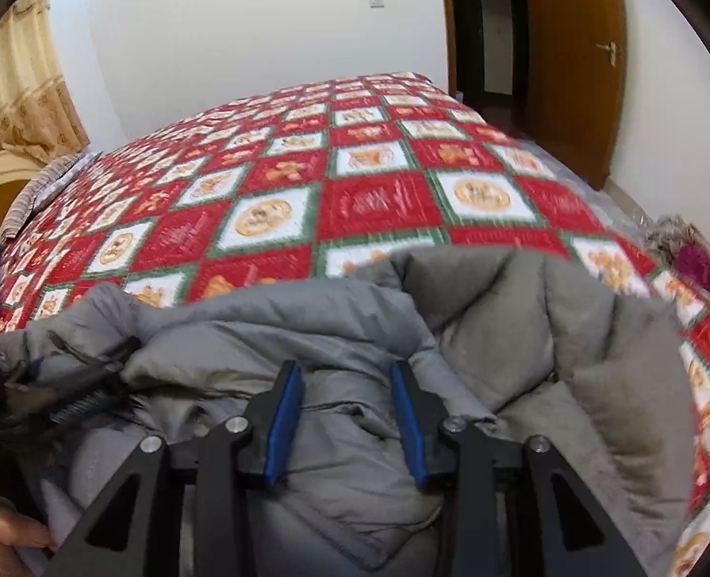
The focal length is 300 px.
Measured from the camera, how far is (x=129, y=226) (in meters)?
0.288

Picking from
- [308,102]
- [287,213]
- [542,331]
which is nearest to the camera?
[542,331]

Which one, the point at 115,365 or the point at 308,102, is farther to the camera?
the point at 308,102

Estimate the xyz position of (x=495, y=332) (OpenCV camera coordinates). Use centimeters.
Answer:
(6.3, 1.9, 12.1)

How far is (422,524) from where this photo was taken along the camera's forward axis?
7.0 cm

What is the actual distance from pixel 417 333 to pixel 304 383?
0.054 m

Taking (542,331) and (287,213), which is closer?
(542,331)

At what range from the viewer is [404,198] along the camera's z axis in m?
0.237

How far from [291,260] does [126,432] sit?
15.4cm

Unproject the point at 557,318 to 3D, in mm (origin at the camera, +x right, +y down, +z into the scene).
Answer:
(93, 13, 112)

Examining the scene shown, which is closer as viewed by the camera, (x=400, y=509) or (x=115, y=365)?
(x=400, y=509)

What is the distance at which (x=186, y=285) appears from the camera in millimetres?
198

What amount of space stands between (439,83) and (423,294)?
2.002 metres

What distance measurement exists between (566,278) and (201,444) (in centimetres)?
16.3

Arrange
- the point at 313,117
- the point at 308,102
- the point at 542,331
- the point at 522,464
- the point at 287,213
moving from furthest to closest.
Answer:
the point at 308,102 > the point at 313,117 > the point at 287,213 > the point at 542,331 > the point at 522,464

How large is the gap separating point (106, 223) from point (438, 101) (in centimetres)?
60.7

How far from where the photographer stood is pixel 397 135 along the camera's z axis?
13.44 inches

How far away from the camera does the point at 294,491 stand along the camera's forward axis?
0.075m

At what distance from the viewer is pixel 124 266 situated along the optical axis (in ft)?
0.756

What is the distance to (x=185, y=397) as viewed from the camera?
116mm

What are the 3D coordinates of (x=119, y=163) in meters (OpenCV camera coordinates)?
(-0.696, -0.381, 0.611)

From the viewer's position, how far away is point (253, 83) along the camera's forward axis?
145.1 centimetres

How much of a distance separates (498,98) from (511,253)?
3584mm
